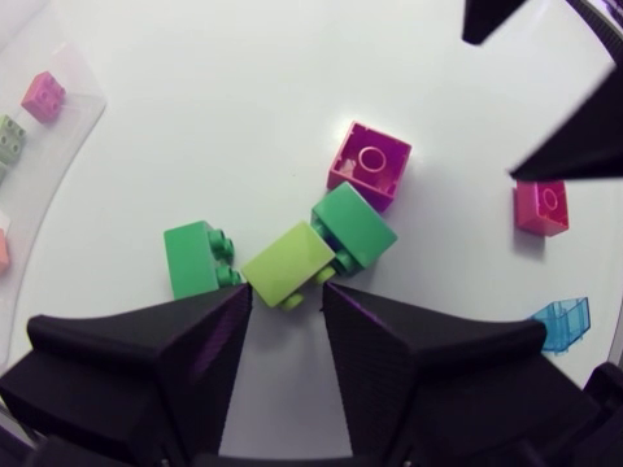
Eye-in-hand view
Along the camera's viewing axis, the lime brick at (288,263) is eleven centimetres out.
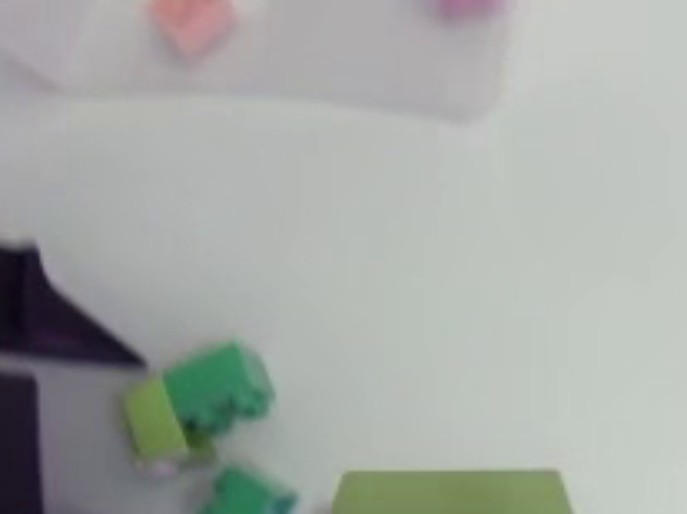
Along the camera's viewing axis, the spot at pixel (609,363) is twenty-seven centimetres out.
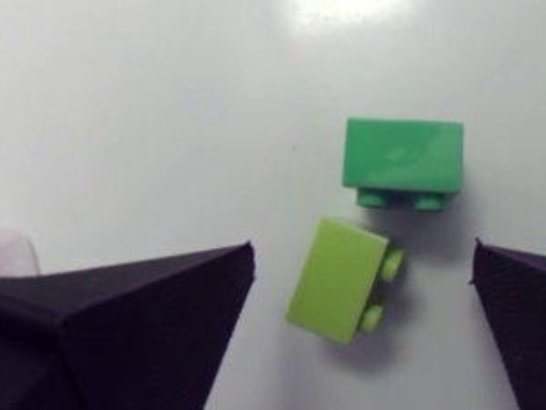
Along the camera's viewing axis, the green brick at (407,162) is ten centimetres out.
